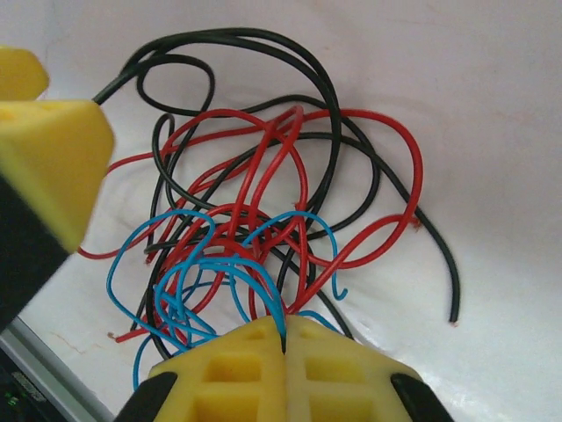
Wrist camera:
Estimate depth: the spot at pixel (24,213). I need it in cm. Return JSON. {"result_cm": 7.6}
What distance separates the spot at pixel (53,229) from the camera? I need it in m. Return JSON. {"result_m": 0.083}
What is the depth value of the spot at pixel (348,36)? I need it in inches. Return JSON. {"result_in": 6.1}
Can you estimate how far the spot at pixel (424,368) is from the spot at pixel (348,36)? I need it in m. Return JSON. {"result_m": 0.151}
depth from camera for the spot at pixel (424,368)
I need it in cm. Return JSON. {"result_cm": 14.9}
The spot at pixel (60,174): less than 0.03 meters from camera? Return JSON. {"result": false}
